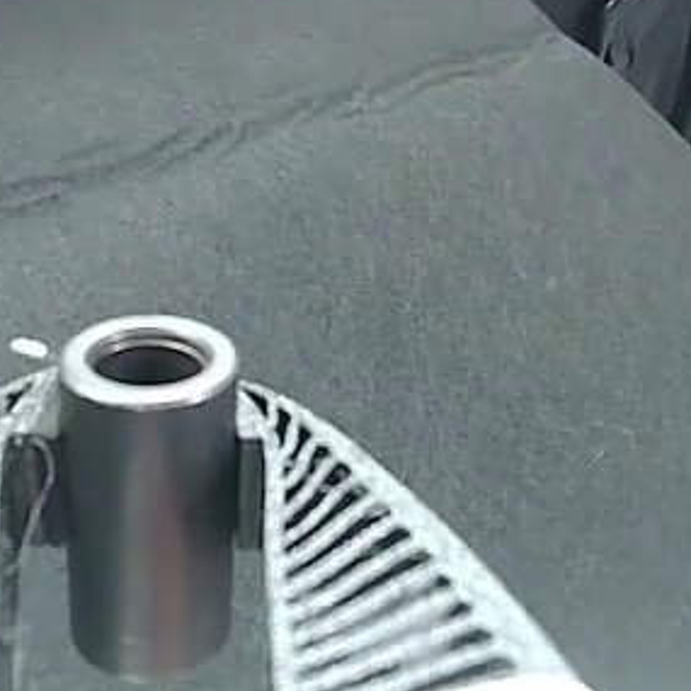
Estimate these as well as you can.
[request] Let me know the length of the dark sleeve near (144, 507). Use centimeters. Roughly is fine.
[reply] 4 cm
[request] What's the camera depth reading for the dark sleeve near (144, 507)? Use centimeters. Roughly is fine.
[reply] 12 cm
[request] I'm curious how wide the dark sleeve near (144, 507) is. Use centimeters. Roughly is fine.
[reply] 2 cm
